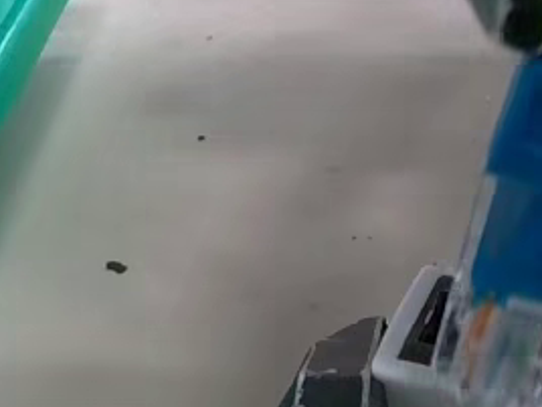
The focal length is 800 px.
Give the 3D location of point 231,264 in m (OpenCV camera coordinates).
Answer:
(-0.006, 0.010, 0.133)

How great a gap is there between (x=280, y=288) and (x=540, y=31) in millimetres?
79

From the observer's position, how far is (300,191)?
0.146 meters

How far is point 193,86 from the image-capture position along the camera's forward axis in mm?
178

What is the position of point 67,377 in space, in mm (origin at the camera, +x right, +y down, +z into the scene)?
(-29, 25, 118)

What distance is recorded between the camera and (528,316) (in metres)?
0.064

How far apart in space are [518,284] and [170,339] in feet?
0.228

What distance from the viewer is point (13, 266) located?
0.139m

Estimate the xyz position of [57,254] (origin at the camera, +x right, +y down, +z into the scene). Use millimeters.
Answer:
(-35, 9, 140)

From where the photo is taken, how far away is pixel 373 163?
15.0 cm

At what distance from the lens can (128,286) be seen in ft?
0.431

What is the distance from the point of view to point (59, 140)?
16.8 centimetres

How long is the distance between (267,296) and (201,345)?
0.013 metres

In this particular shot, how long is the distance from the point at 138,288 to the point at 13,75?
42 mm

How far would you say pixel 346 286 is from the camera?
12.6 centimetres

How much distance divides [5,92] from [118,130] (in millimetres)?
32

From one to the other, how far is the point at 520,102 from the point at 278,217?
8.4 cm

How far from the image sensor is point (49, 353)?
0.122m
